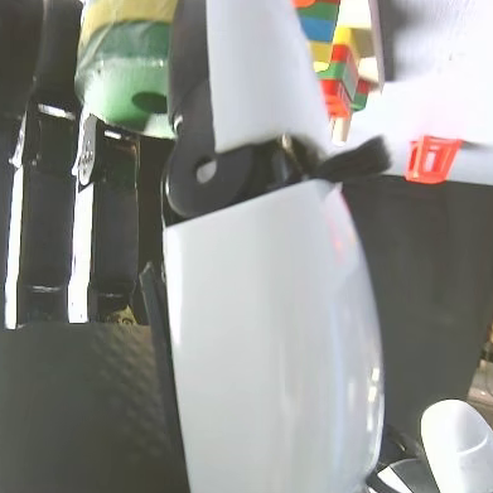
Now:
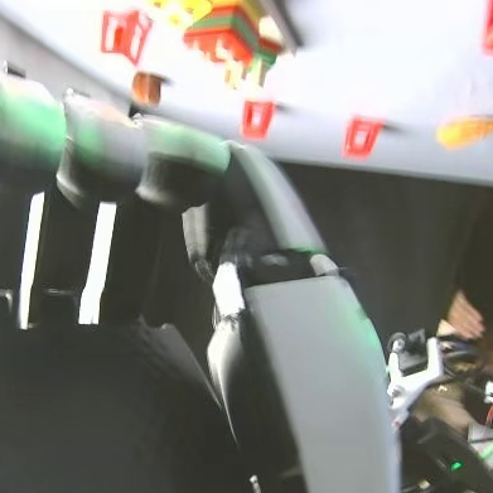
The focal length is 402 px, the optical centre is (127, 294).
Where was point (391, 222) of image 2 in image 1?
[431, 224]
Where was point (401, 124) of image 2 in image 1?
[483, 143]
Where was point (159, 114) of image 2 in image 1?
hidden
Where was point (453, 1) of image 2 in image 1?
out of view
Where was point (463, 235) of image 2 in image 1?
out of view
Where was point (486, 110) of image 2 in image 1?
out of view
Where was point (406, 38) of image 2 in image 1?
out of view
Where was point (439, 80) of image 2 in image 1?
out of view
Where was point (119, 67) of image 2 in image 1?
hidden
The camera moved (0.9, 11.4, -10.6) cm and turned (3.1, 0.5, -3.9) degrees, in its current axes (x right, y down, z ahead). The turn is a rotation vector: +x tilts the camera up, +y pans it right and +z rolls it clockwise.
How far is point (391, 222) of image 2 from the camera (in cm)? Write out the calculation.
Match in image 1: (431, 224)
Lens distortion: too large to triangulate
Depth by eye: about 94.4 cm
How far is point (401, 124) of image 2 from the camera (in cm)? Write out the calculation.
Match in image 1: (483, 143)
Lens distortion: too large to triangulate
Depth by eye: about 50.0 cm
